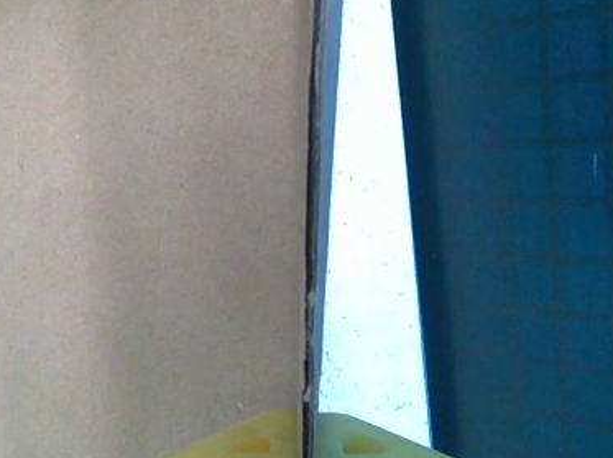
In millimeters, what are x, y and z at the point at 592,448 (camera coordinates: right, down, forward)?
(190, 146, 433)

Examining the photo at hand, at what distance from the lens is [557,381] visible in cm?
43.7

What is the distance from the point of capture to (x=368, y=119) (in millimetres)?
408

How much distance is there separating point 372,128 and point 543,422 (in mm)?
236

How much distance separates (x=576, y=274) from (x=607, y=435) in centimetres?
10.9

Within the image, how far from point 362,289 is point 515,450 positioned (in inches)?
6.99

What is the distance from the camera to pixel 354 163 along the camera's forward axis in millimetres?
398

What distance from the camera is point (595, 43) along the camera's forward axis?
0.370 metres

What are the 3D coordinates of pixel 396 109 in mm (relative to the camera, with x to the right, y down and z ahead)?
(60, -81, 431)

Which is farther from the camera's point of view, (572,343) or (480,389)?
(480,389)

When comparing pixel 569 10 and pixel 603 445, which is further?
pixel 603 445

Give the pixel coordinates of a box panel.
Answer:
(99,166)

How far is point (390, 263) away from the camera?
434 millimetres

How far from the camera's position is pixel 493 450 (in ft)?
1.576

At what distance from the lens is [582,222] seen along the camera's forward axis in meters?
0.401

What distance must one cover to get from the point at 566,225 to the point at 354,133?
0.480 feet

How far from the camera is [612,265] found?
0.396 m

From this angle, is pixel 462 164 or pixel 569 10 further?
pixel 462 164
